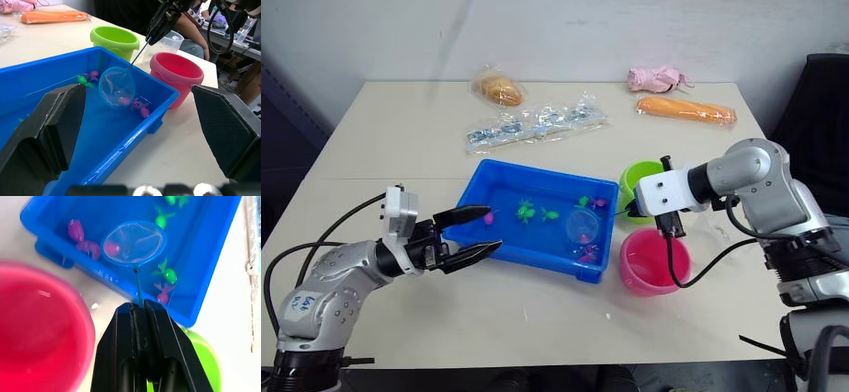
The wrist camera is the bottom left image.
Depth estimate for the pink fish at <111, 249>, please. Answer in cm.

17.3cm.

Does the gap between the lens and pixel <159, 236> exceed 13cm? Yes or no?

Yes.

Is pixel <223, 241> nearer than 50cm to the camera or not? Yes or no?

Yes.

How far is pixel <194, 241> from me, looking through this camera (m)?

0.258m.

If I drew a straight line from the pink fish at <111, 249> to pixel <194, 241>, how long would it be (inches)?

6.1in.

